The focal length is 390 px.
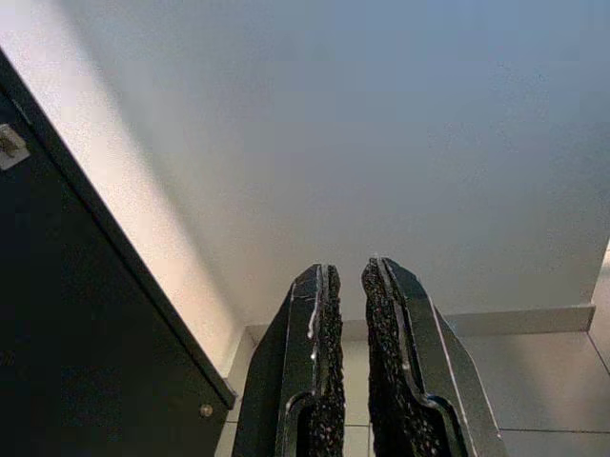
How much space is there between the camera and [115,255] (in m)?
0.723

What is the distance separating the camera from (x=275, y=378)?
0.068 m

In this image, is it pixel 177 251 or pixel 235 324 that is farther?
pixel 235 324

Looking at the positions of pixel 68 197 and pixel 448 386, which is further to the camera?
pixel 68 197

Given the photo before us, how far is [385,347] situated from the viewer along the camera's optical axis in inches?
2.96

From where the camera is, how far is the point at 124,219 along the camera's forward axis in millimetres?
766

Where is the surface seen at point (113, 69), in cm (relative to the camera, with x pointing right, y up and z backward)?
(-36.9, 29.9, -73.5)

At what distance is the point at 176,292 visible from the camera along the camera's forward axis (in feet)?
2.919

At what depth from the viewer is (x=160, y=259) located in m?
0.849

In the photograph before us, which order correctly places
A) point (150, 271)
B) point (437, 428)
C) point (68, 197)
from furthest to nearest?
1. point (150, 271)
2. point (68, 197)
3. point (437, 428)

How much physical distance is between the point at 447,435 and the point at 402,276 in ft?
0.113

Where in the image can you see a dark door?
(85,323)

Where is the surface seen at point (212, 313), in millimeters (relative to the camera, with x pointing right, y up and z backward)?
(-251, -226, -1014)

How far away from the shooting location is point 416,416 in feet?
0.206

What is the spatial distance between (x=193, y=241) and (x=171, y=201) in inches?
4.68

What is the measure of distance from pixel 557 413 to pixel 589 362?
172mm

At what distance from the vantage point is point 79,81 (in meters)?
0.688
